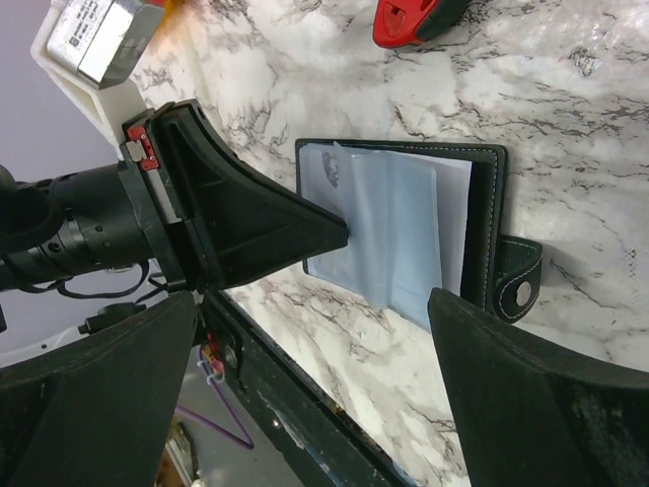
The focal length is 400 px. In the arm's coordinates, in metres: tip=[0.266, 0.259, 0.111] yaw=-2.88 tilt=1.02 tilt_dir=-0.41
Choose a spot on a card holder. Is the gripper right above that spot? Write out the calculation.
Card holder: at (497, 266)
Going straight down, the gripper lands at: (441, 253)
Offset right in the picture ~ 0.022 m
Offset up in the picture ~ -0.004 m
Picture right, in the arm's axes = (cos(yaw), sin(yaw)) = (cos(-2.88), sin(-2.88)) = (-0.966, -0.259)
Picture up, in the arm's axes = (-sin(yaw), cos(yaw)) = (0.259, -0.966)
Move = offset right * picture right + offset up * picture up = 0.022 * (-0.966, -0.259) + (-0.004) * (0.259, -0.966) = (-0.022, -0.002) m
Target = tip + move = (0.266, 0.259) + (-0.022, -0.002) = (0.244, 0.257) m
Length of the move = sqrt((-0.022)**2 + (-0.002)**2) = 0.022 m
Lined up (within 0.02 m)? 0.022 >= 0.02, so no
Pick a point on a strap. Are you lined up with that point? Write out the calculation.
Strap: at (519, 256)
Going straight down, the gripper lands at: (441, 253)
Offset right in the picture ~ 0.032 m
Offset up in the picture ~ 0.004 m
Picture right, in the arm's axes = (cos(yaw), sin(yaw)) = (cos(-2.88), sin(-2.88)) = (-0.966, -0.259)
Picture up, in the arm's axes = (-sin(yaw), cos(yaw)) = (0.259, -0.966)
Move = offset right * picture right + offset up * picture up = 0.032 * (-0.966, -0.259) + 0.004 * (0.259, -0.966) = (-0.030, -0.012) m
Target = tip + move = (0.266, 0.259) + (-0.030, -0.012) = (0.236, 0.247) m
Length of the move = sqrt((-0.030)**2 + (-0.012)**2) = 0.032 m
Lined up (within 0.02 m)? 0.032 >= 0.02, so no
